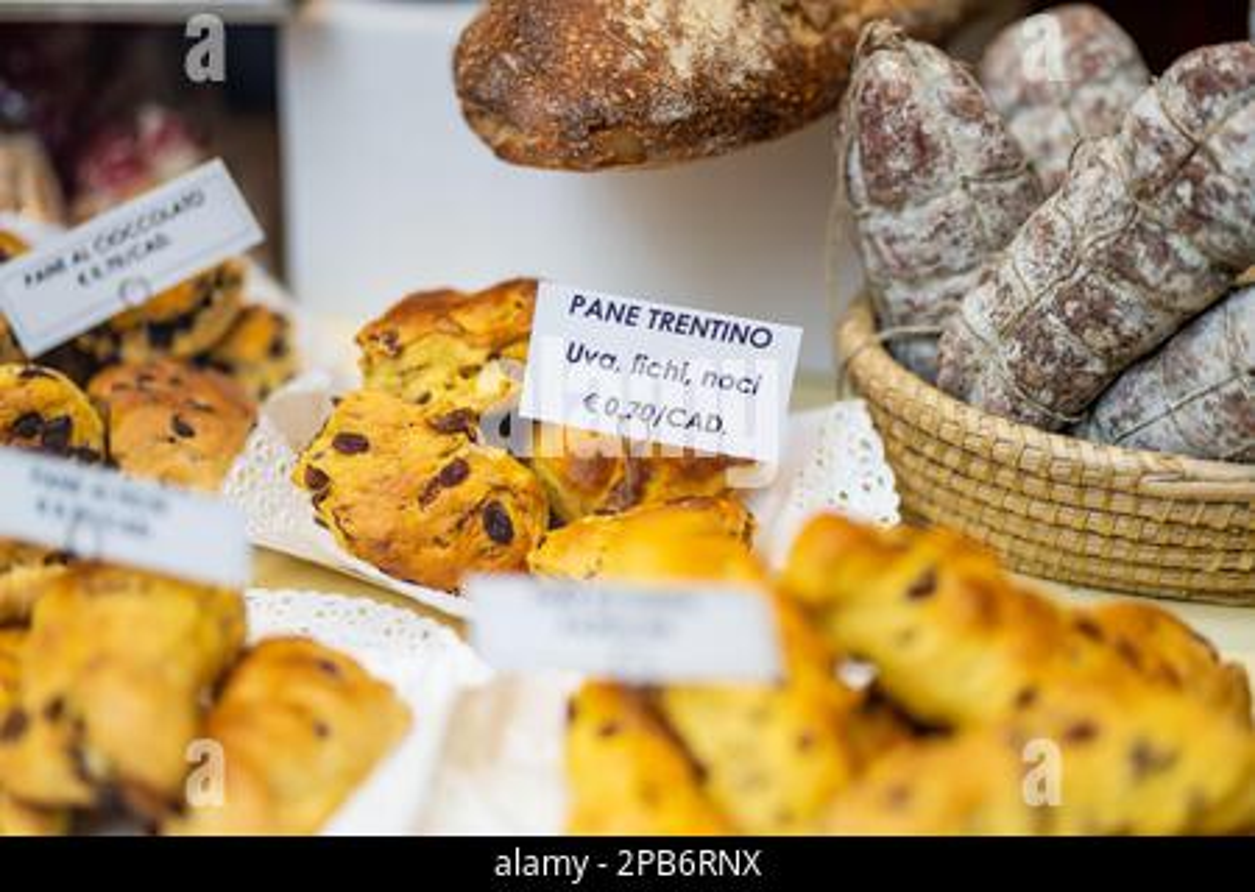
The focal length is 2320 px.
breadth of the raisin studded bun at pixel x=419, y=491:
8 cm
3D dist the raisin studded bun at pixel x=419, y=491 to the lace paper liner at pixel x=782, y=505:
13 cm
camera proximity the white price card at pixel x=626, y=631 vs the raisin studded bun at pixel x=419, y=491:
the white price card
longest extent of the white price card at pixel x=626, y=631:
8 cm
